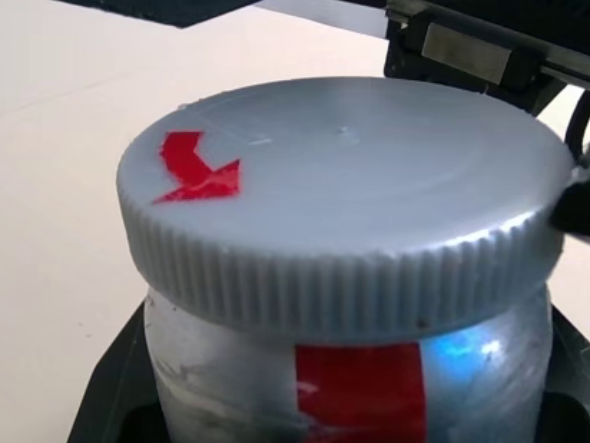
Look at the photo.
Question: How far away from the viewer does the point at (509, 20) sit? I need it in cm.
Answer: Measured from the camera, the point at (509, 20) is 12.7 cm away.

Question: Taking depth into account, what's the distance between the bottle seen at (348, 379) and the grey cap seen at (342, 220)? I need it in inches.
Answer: The distance from the bottle seen at (348, 379) to the grey cap seen at (342, 220) is 0.7 in.

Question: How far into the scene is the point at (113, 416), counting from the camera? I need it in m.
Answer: From the lens, the point at (113, 416) is about 0.078 m away.

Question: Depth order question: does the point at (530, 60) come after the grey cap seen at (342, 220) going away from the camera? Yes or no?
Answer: yes

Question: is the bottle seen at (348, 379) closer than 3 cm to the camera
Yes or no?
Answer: no

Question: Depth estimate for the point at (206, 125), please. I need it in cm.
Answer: The range from the camera to the point at (206, 125) is 8.8 cm.

